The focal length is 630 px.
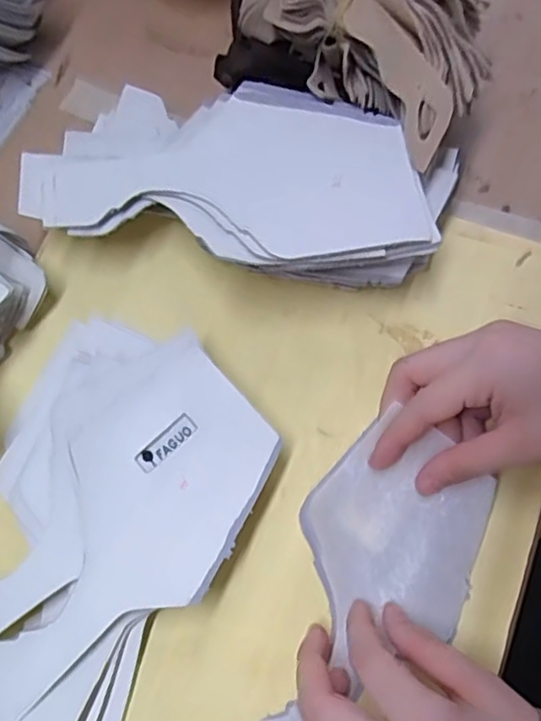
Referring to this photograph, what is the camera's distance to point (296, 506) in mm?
328

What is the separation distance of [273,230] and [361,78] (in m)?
0.101

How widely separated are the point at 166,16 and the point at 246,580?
1.193ft

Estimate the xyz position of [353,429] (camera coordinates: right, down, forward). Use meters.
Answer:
(0.046, 0.040, 0.340)

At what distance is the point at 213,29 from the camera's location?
43.6 cm

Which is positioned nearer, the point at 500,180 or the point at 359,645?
the point at 359,645

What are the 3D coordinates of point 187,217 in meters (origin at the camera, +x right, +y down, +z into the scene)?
(-0.043, -0.072, 0.343)

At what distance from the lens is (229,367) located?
1.155ft

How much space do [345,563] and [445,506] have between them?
0.059m

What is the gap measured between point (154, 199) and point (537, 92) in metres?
0.248

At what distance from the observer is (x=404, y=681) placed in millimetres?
246

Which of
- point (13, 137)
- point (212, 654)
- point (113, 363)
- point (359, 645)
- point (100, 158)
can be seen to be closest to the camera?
point (359, 645)

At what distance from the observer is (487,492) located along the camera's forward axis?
0.311 m

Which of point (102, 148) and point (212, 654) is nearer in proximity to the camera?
point (212, 654)

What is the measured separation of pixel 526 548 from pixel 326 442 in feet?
0.384

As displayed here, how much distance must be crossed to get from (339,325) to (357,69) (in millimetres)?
136

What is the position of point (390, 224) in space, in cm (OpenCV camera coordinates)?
(6.2, -6.7, 33.1)

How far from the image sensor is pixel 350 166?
347 mm

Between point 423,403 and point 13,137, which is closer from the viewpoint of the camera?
point 423,403

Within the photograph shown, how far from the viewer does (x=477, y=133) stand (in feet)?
1.339

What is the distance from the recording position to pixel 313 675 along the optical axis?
0.267 m

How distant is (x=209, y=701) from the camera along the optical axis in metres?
0.290

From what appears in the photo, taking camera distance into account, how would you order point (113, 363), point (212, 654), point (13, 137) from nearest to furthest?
point (212, 654)
point (113, 363)
point (13, 137)
